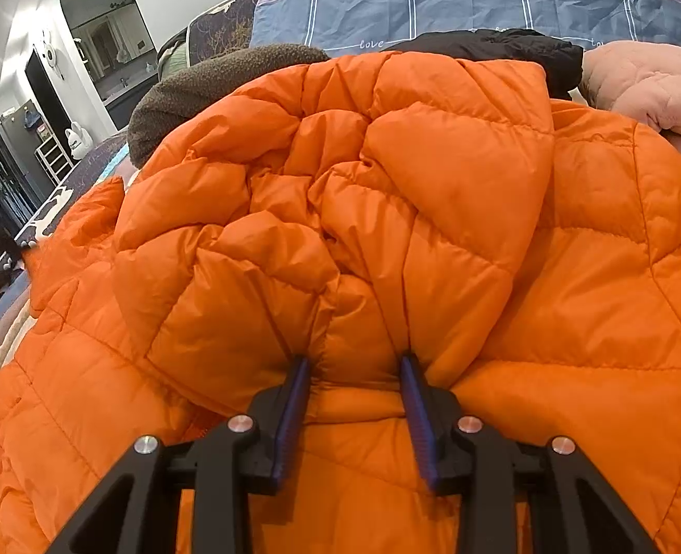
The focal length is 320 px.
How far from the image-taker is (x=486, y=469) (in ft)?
0.194

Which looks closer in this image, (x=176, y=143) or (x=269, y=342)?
(x=269, y=342)

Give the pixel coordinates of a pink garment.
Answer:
[676, 104]

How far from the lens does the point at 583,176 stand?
112mm

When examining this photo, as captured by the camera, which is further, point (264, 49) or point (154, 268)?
point (264, 49)

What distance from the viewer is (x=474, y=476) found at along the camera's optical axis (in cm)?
5.9

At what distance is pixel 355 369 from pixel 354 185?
77 millimetres

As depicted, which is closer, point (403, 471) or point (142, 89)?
point (403, 471)

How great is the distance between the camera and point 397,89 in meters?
0.134

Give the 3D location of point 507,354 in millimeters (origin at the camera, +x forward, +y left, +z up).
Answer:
(108, -63, -29)

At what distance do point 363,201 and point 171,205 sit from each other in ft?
0.274

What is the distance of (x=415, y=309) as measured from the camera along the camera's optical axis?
112mm

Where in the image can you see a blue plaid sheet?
[456, 1]

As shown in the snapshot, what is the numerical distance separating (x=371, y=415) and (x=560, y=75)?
286 millimetres

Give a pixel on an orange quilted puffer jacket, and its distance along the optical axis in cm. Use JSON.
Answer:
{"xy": [405, 202], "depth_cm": 12.5}

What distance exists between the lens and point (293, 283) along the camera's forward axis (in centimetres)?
12.3

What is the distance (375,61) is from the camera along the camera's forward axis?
15.3 centimetres

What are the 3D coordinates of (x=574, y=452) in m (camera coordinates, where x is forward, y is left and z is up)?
(0.057, -0.059, -0.044)

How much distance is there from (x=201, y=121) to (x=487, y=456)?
0.617 feet

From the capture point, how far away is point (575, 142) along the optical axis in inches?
4.77
